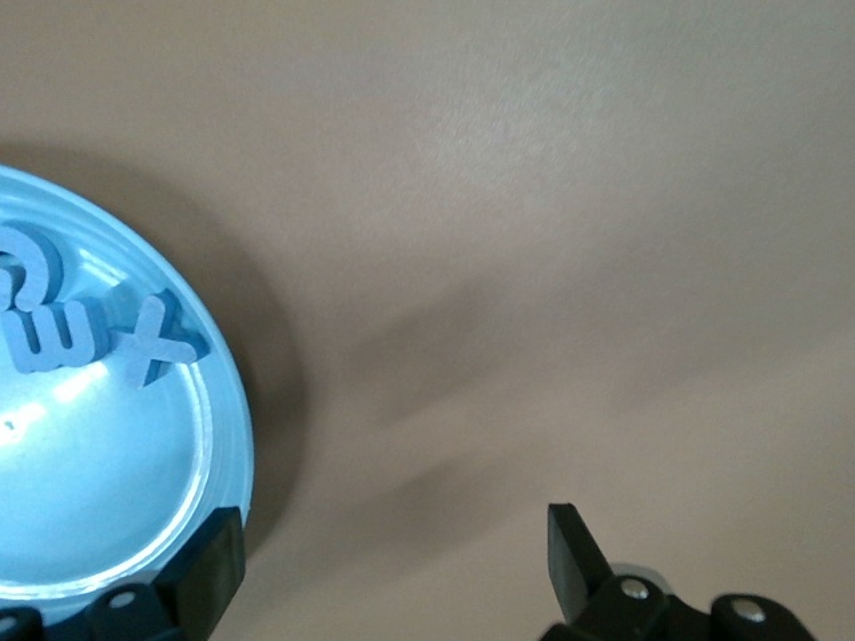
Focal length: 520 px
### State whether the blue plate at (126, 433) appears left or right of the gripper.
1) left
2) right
1

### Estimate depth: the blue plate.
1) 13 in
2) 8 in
2

